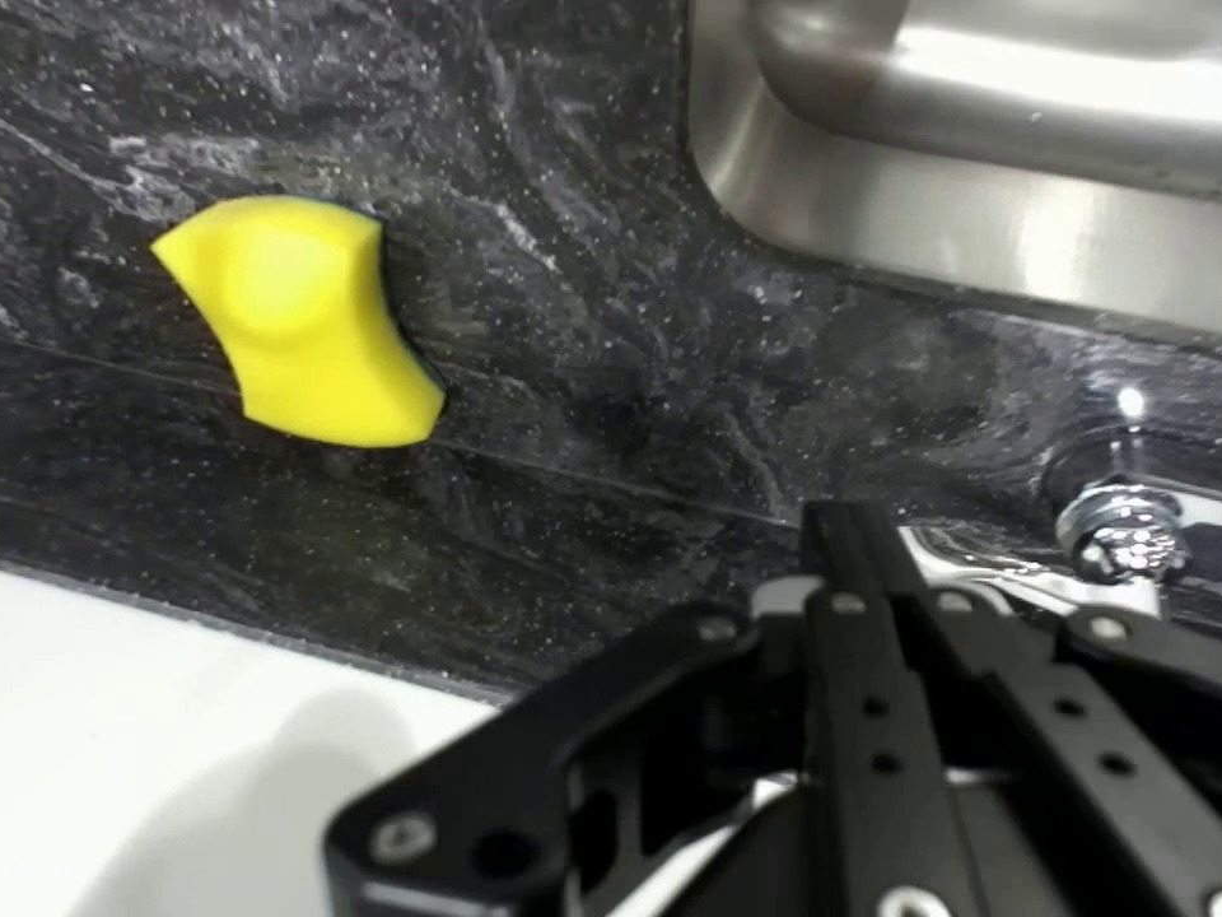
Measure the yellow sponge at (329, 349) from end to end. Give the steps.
Physical size ≈ 10.0 cm
Opposite edges: (243, 196), (384, 447)
Size in pixels = √((384 − 243)² + (447 − 196)²) = 288 px
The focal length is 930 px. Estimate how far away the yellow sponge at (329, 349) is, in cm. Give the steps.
Distance = focal length × physical size ÷ size in pixels = 930 × 10.0 ÷ 288 = 32.3 cm
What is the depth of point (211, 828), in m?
0.301
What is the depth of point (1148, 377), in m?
0.287
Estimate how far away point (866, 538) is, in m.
0.151
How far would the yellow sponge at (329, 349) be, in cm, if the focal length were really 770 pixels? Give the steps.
Distance = focal length × physical size ÷ size in pixels = 770 × 10.0 ÷ 288 = 26.7 cm
